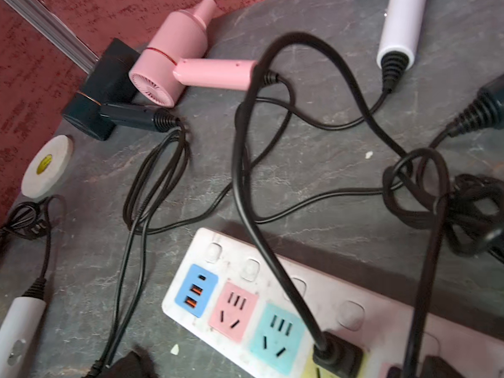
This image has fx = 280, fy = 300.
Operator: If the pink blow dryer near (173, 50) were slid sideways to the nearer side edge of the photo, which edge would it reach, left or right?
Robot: left
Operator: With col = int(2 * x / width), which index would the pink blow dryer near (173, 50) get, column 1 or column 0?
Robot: column 0
